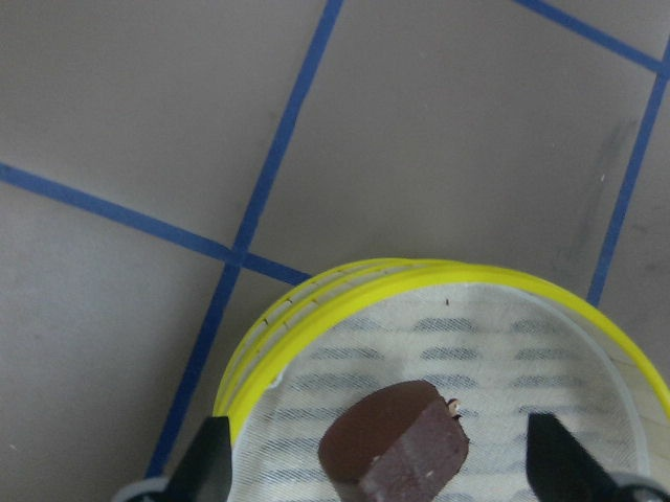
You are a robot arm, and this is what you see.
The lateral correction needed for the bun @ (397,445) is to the right.
